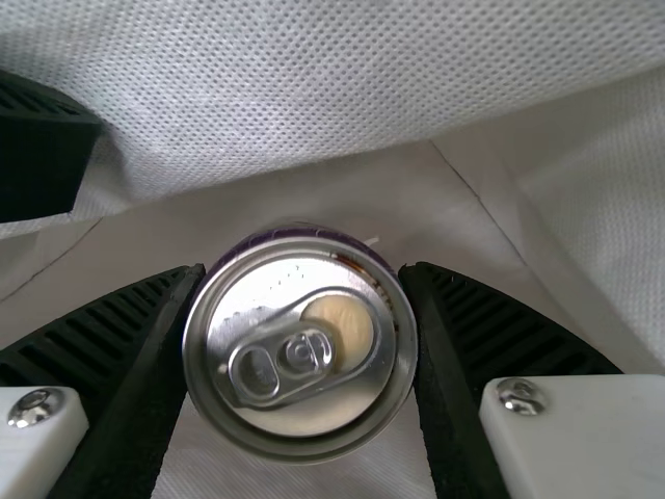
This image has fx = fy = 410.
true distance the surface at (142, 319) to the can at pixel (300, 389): 3.9 cm
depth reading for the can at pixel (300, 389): 9.3 cm
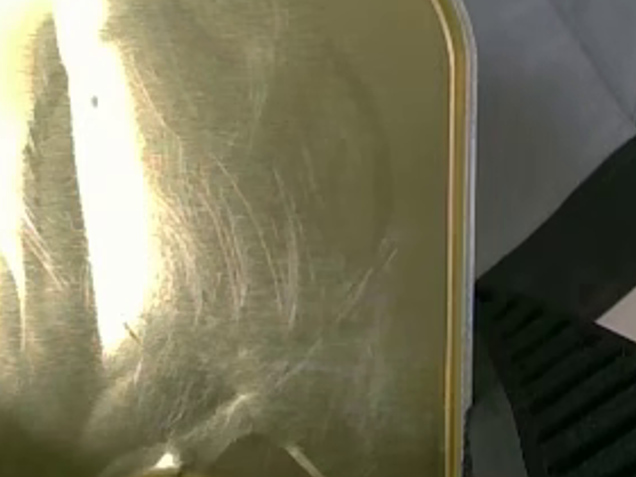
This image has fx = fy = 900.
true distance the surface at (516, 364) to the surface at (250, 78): 4.2 cm
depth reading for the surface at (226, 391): 8.9 cm
